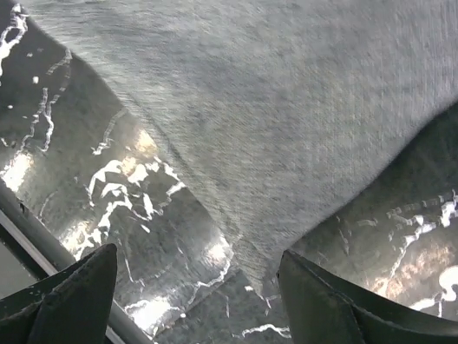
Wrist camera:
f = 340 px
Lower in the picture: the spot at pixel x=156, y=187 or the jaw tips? The jaw tips.
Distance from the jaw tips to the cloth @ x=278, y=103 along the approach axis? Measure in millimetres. 65 mm.
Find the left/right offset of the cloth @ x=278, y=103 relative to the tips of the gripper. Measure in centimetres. 4.1 cm right.
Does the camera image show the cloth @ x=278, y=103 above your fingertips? Yes.
